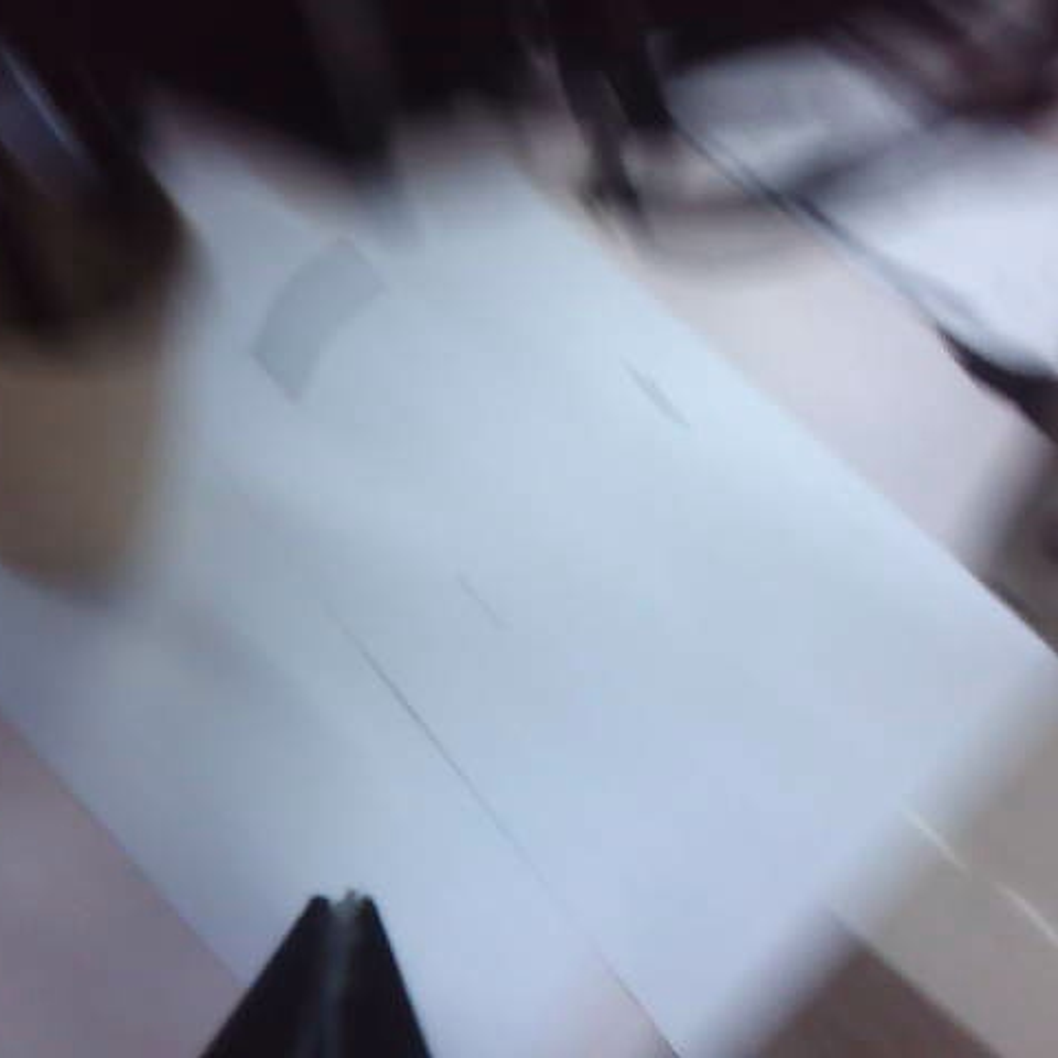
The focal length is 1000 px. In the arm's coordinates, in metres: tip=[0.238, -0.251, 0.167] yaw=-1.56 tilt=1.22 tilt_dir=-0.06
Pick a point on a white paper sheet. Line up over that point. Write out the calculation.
White paper sheet: pixel (602, 662)
Where the gripper would land: below the image
Offset right in the image: about 0.086 m
Offset up in the image: about 0.135 m
Image right, in the arm's axes = (cos(yaw), sin(yaw)) = (cos(-1.56), sin(-1.56)) = (0.011, -1.000)
Image up, in the arm's axes = (-sin(yaw), cos(yaw)) = (1.000, 0.011)
Move = offset right * image right + offset up * image up = 0.086 * (0.011, -1.000) + 0.135 * (1.000, 0.011) = (0.136, -0.085) m
New position = tip + move = (0.238, -0.251) + (0.136, -0.085) = (0.374, -0.336) m
Distance to move = sqrt(0.136^2 + (-0.085)^2) = 0.160 m
Lined up before the move (within 0.02 m)? 0.160 >= 0.02, so no
